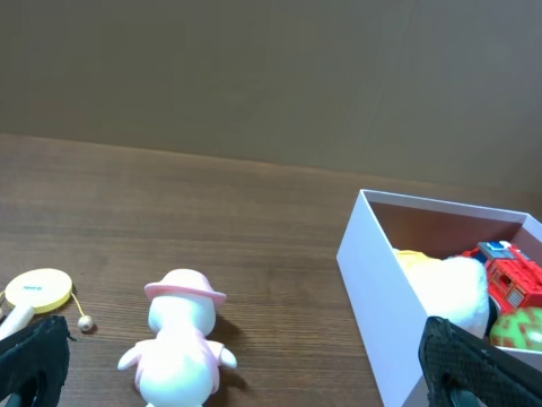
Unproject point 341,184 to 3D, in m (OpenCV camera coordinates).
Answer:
(0.114, -0.031, 0.611)

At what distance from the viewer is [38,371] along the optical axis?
0.08 metres

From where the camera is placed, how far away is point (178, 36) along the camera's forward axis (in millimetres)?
515

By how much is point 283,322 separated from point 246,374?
0.212ft

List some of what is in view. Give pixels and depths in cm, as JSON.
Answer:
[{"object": "duck toy", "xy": [181, 346], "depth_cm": 24.0}, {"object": "rattle drum", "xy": [37, 291], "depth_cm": 29.2}, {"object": "box wall", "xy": [375, 300], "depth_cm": 31.3}]

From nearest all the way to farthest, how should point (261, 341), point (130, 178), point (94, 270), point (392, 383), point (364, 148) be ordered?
1. point (392, 383)
2. point (261, 341)
3. point (94, 270)
4. point (130, 178)
5. point (364, 148)

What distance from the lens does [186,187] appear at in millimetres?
510

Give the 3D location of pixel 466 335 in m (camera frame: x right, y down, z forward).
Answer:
(0.043, 0.029, 0.082)

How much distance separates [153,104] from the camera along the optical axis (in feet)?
1.83

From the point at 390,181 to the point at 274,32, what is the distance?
31.8cm

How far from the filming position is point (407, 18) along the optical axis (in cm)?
54.0

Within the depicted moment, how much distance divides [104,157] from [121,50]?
6.22 inches

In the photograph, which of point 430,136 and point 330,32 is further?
point 430,136

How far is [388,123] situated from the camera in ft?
2.04

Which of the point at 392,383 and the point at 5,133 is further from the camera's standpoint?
the point at 5,133

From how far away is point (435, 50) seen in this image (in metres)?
0.57

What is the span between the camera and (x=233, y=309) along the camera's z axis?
332mm

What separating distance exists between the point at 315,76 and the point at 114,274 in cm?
40.9
